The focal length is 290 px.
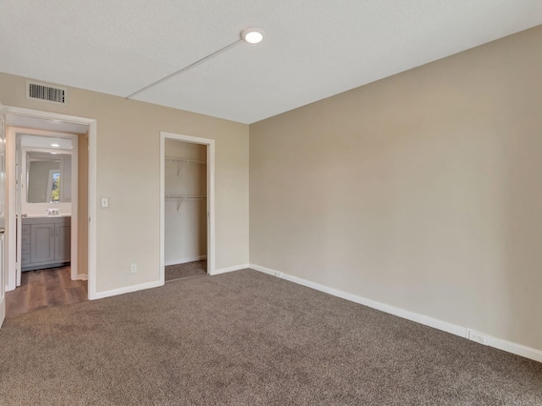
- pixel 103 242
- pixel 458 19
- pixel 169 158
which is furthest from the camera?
pixel 169 158

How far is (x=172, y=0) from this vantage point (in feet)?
6.13

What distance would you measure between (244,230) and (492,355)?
11.5ft

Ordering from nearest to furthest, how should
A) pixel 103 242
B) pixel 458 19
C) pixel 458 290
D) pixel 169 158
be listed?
pixel 458 19, pixel 458 290, pixel 103 242, pixel 169 158

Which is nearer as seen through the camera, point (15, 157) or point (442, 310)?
point (442, 310)

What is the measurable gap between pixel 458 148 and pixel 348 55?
1.28 meters

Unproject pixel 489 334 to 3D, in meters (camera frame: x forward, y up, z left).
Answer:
(2.50, -1.10, -1.83)

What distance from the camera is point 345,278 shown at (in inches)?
141

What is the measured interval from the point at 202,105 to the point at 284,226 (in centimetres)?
209

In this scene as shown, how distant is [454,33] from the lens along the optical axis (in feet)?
7.62

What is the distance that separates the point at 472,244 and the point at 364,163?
133 cm

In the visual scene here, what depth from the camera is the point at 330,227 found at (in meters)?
3.75

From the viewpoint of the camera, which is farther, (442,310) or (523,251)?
(442,310)

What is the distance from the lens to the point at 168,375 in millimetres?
2003

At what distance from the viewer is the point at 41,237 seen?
16.0 feet

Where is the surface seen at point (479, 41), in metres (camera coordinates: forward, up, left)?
(2.45, 1.33, -1.71)

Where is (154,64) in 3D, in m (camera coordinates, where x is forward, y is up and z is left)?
(2.76, 1.33, 1.12)

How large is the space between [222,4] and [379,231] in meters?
2.58

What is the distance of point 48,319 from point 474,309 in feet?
13.2

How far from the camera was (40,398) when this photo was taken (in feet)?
5.72

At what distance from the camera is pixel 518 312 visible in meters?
2.36

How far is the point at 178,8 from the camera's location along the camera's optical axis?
1.95 meters

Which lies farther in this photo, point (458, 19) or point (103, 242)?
point (103, 242)
